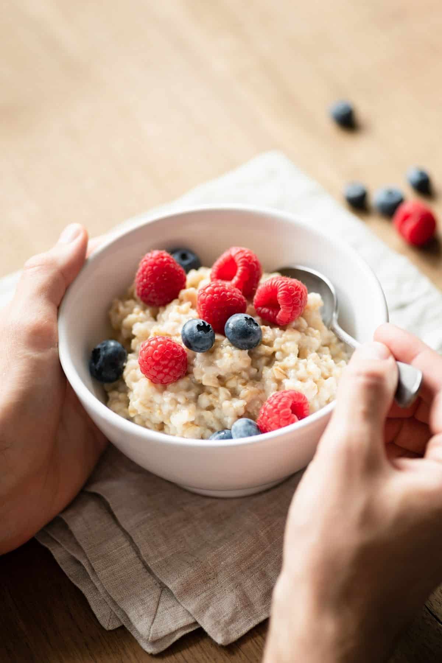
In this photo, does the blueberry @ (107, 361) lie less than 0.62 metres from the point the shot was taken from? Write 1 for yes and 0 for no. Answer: 1
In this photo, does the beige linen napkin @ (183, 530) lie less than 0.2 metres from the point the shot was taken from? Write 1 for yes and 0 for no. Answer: 0
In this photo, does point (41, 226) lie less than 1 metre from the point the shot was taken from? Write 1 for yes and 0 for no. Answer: 1
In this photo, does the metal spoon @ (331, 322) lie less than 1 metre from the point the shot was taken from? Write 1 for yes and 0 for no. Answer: 1
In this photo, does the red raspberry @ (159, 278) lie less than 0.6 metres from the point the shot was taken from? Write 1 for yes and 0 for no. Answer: 1
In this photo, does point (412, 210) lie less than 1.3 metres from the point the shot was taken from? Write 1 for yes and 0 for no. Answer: 1
